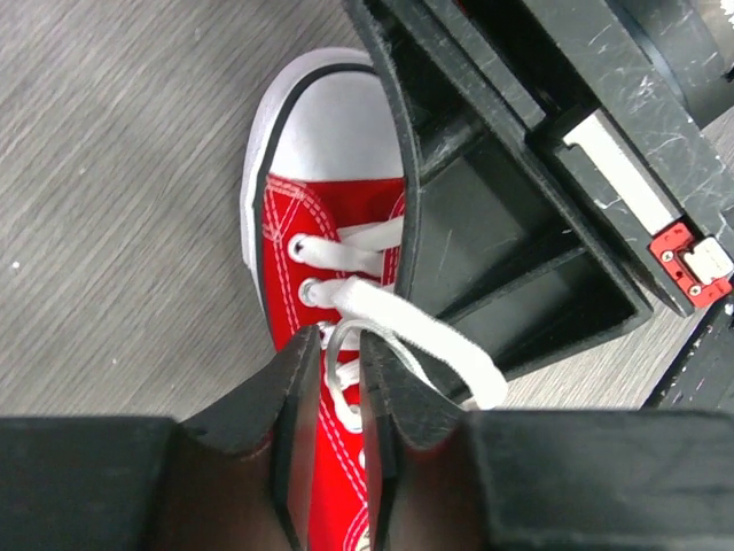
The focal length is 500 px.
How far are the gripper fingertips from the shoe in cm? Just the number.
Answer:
6.6
